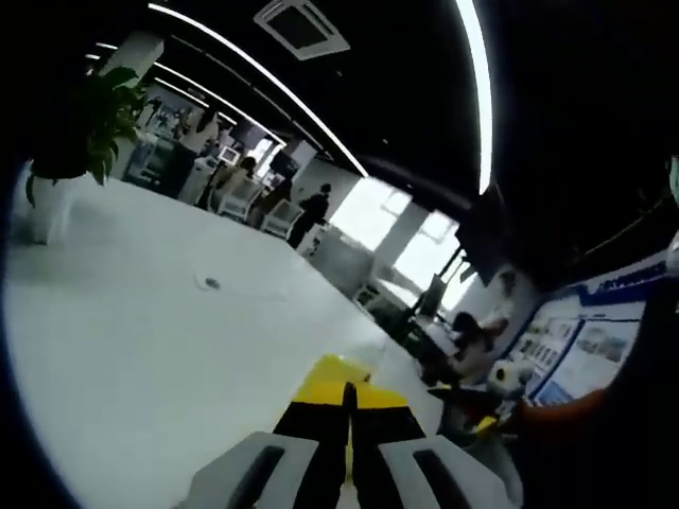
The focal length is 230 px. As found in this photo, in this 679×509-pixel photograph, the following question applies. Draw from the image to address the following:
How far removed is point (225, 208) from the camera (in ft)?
7.642

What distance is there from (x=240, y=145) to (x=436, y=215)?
431.9 cm

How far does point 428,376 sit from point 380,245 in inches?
184.35

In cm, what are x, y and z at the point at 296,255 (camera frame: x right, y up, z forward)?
(-29.3, 11.6, 118.2)

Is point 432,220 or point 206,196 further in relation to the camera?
point 432,220

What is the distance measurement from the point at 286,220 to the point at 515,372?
10.142ft

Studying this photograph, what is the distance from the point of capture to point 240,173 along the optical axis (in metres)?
2.313

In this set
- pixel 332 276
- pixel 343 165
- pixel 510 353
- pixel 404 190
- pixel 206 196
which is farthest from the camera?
pixel 343 165

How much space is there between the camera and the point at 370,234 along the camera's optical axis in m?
5.391

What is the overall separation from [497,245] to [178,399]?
135.8cm

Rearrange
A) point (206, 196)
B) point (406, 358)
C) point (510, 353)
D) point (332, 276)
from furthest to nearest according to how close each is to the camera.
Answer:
point (510, 353)
point (206, 196)
point (332, 276)
point (406, 358)

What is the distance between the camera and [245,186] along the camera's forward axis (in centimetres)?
229.3

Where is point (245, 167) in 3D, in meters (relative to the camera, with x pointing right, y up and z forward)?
(-1.328, 1.381, 2.362)

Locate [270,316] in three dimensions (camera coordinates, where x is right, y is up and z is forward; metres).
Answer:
(-0.195, -0.096, 0.512)

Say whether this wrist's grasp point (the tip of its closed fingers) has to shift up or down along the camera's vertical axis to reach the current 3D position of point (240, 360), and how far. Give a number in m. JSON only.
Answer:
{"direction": "down", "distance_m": 0.091}

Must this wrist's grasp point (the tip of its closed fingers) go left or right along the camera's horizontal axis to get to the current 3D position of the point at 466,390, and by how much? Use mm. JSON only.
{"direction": "right", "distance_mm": 228}

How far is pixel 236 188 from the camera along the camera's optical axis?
2.230 meters

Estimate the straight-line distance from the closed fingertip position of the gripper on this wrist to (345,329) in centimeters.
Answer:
61.6

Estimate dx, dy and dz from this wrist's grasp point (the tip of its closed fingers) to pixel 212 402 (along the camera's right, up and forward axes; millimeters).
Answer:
(-181, -116, 97)

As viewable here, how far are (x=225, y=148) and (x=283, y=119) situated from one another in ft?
9.711

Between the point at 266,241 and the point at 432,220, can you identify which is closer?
the point at 266,241

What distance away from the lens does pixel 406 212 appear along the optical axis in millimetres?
5143

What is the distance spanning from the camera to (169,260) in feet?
1.286

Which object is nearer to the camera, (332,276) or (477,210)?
(477,210)

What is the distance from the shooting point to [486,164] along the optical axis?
1841 millimetres

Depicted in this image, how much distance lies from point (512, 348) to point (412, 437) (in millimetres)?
4358

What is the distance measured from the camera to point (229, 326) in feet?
1.257
